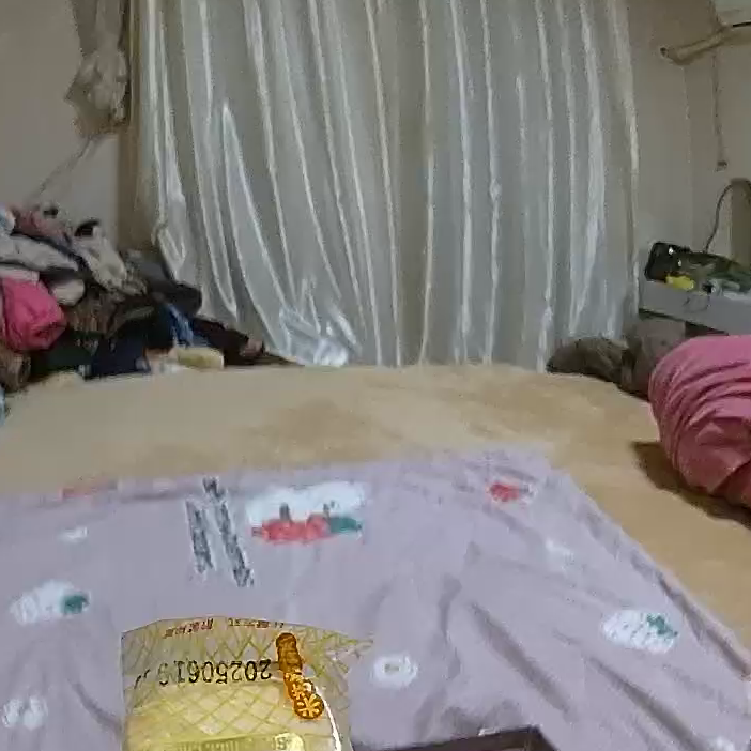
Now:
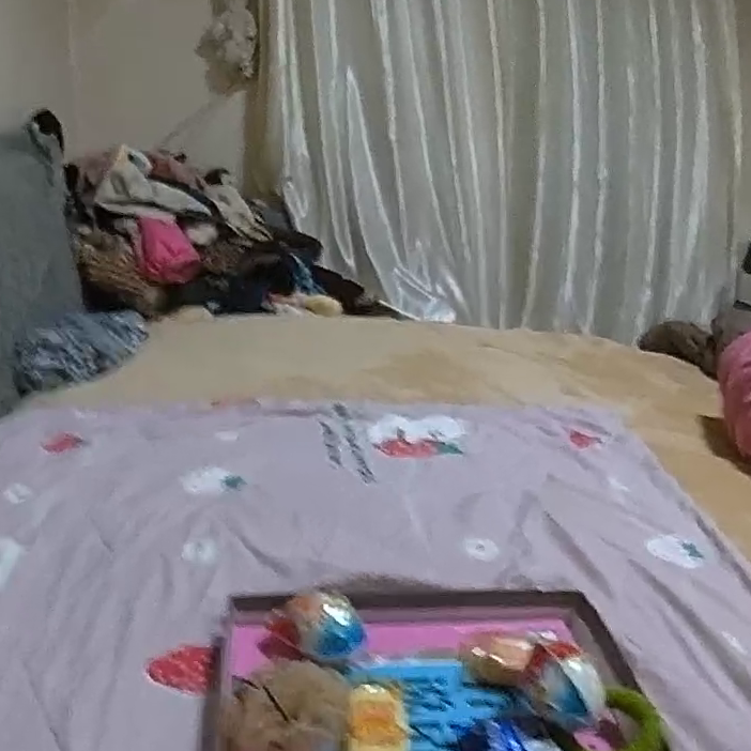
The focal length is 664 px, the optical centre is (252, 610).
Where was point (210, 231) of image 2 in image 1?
[76, 288]
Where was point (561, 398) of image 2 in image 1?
[472, 440]
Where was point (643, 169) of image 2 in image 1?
[536, 184]
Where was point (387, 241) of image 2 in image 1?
[271, 282]
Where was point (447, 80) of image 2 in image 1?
[327, 107]
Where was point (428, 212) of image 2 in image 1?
[312, 249]
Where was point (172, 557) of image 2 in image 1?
out of view
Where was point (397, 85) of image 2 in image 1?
[274, 116]
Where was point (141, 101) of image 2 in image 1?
[9, 154]
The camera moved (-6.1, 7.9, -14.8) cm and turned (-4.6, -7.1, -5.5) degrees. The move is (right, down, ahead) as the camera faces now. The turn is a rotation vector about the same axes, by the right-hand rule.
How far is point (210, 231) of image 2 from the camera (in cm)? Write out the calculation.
In image 1: (76, 288)
Lens distortion: too large to triangulate
Depth by eye ≈ 171.0 cm
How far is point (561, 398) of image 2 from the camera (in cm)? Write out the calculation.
In image 1: (472, 440)
Lens distortion: too large to triangulate
Depth by eye ≈ 104.4 cm
